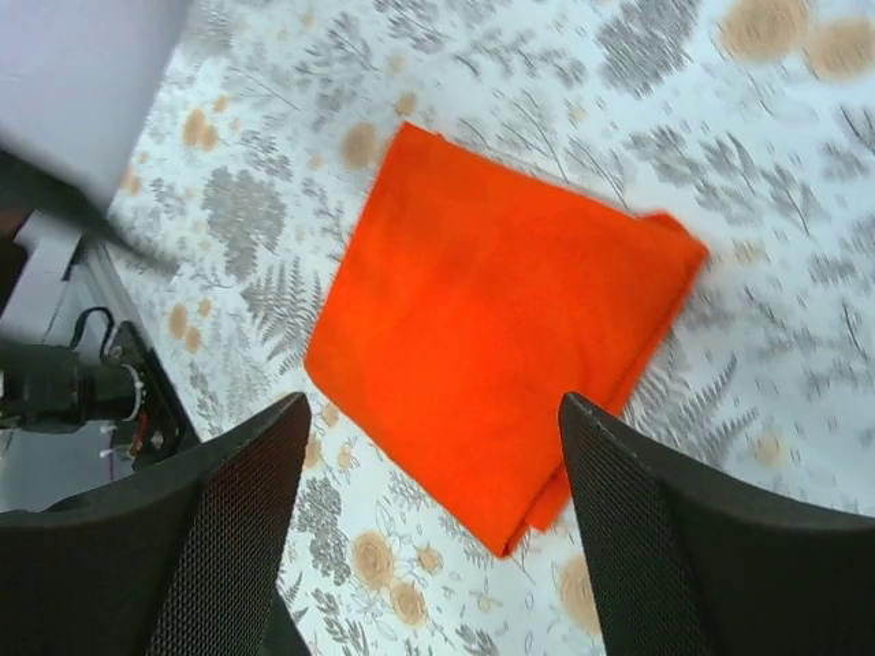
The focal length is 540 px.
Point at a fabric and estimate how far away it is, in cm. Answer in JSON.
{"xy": [472, 310], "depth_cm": 33.3}
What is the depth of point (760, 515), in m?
0.07
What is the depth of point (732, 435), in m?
0.27
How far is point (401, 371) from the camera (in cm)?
35.8
